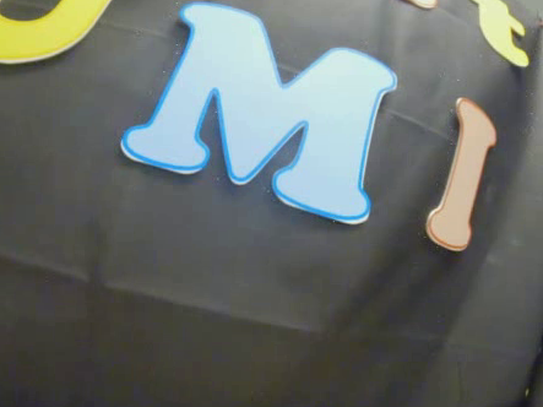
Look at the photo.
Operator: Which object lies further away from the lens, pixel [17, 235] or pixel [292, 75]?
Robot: pixel [292, 75]
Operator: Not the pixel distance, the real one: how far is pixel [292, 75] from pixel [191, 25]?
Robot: 0.198 m
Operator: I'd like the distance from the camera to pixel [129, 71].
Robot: 0.549 m
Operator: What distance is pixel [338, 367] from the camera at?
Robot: 0.653 m
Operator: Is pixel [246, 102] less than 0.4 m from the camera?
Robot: no
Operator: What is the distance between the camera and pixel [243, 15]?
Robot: 0.627 m
